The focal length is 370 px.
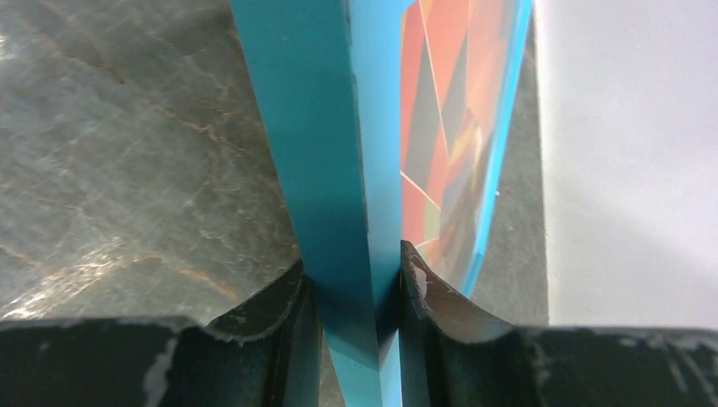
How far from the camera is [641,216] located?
0.625m

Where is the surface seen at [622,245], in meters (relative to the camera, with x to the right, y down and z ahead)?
(0.484, 0.077, 0.680)

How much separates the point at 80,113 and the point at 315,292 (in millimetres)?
197

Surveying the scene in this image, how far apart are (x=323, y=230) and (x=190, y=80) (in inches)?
7.75

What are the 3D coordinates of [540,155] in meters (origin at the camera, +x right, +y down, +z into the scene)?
(0.309, -0.086, 0.641)

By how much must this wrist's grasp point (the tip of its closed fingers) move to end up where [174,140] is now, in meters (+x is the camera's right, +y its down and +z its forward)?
(-0.123, -0.061, 0.090)

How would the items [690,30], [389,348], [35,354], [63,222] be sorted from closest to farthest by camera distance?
[35,354] → [389,348] → [63,222] → [690,30]

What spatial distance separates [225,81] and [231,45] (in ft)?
0.081

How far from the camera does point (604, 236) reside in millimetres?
695

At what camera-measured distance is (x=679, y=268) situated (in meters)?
0.632

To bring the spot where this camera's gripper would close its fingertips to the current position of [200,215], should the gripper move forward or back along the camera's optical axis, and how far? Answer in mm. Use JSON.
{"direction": "forward", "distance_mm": 113}

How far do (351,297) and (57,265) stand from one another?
8.03 inches

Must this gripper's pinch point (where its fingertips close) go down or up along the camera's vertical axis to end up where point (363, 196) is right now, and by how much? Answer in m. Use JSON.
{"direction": "up", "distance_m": 0.020}

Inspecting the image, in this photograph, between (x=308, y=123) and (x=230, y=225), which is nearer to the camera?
(x=308, y=123)

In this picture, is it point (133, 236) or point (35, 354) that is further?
point (133, 236)

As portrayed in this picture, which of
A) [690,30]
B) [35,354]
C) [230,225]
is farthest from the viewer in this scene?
[690,30]

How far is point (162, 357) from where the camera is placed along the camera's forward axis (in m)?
0.032

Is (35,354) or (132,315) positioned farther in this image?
(132,315)

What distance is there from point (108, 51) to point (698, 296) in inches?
34.93

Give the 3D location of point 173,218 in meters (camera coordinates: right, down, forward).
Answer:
(-0.131, 0.009, 0.250)

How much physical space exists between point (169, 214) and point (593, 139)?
633 millimetres

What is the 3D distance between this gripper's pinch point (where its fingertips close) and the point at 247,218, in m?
0.165

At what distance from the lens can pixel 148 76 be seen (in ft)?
0.724

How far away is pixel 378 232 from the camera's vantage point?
0.096 meters

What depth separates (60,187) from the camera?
20.5 cm

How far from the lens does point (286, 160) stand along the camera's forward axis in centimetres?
8.3

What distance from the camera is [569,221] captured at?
2.396 feet
